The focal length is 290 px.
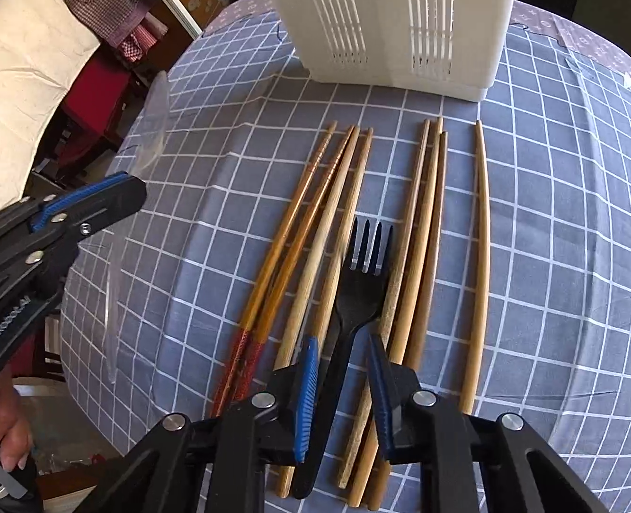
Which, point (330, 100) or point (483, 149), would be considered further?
point (330, 100)

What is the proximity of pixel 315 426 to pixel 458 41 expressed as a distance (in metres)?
0.23

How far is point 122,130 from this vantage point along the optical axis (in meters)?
1.41

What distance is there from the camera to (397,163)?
0.17 meters

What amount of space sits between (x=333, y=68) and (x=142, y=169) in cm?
19.7

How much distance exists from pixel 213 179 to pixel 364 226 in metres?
0.12

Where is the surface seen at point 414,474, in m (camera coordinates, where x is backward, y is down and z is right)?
(-0.119, 0.118, 0.052)

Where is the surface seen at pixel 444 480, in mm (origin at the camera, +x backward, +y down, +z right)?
(-43, 46, 26)

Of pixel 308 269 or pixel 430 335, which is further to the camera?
pixel 308 269

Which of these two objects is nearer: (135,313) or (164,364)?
(164,364)

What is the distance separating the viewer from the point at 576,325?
110mm

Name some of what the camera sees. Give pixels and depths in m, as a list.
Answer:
- black plastic fork (350, 322): 0.148 m
- wooden chopsticks (435, 228): 0.146 m

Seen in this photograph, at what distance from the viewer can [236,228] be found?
187mm

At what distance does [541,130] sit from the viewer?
0.14 meters

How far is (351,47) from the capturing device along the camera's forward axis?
152mm

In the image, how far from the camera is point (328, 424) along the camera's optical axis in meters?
0.14

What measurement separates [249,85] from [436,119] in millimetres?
162

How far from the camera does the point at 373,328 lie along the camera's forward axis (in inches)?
5.77
